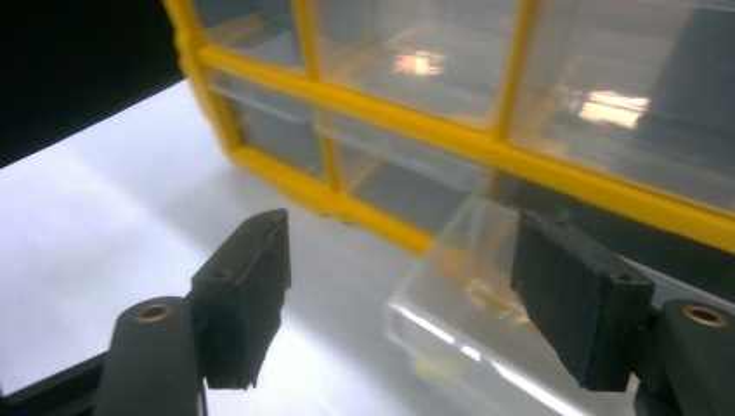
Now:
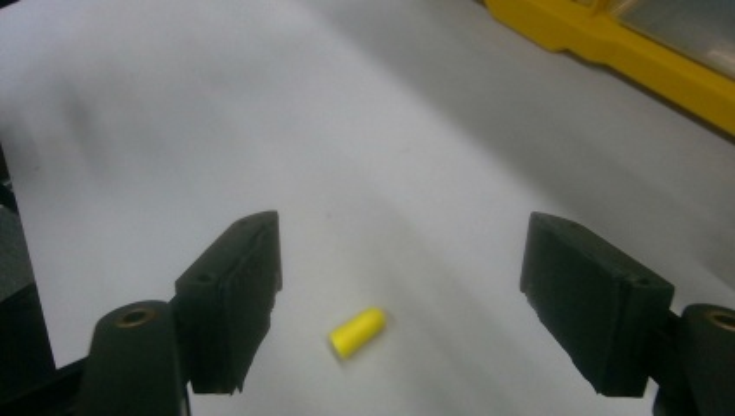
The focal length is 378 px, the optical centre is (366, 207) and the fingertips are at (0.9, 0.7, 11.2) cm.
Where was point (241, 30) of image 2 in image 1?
[84, 231]
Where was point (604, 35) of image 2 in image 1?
[340, 207]
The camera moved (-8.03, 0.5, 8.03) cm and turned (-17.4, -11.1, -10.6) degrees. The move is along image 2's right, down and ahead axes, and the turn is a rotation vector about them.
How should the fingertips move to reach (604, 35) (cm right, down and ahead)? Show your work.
Match in image 1: (340, 207)
Lens distortion: small
Corrected for the turn = (340, 207) rotated by (17.4, 11.1, 10.6) degrees = (426, 90)
Shift in x = 426 - 604 = -178 px
Pixels from centre = 426 - 366 = 60 px
Depth = (focal length * move right - pixels from centre * move ahead) / shift = (378 * (-8.03) - 60 * 8.03) / (-178) = (-3035.34 - 481.8) / (-178) = -3517.14 / (-178) = 19.8 cm
Right of the camera ≈ 12.6 cm
Down from the camera ≈ -9.1 cm
From the fingertips = (right, down, depth) - fingertips = (12.6, -9.1, 19.8) - (0.9, 0.7, 11.2) = (11.7, -9.8, 8.6) cm
Between the fingers? no
